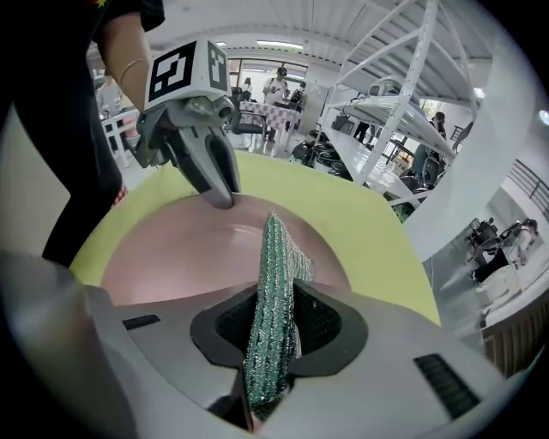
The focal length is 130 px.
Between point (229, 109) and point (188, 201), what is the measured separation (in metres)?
0.13

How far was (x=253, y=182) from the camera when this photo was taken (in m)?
0.27

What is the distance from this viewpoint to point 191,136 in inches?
4.09

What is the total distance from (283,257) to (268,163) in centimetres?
30.1

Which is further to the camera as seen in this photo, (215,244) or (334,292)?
(215,244)

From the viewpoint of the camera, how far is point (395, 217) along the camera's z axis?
29.1 cm

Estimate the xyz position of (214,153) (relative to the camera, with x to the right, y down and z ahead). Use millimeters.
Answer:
(-92, -90, 159)

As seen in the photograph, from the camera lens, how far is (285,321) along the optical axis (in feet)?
0.21

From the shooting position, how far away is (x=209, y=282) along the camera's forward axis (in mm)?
122

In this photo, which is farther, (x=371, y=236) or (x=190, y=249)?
(x=371, y=236)

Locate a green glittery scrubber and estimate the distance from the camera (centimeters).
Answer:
(277, 249), 10.2 centimeters

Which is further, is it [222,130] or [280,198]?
[280,198]

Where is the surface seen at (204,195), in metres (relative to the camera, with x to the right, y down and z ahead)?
(-0.089, -0.027, 0.138)

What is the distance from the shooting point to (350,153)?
906mm

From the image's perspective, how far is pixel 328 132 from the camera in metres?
1.49

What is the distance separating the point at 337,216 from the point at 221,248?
21.2 centimetres

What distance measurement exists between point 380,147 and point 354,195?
38.4 cm

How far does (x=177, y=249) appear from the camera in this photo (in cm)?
13.3
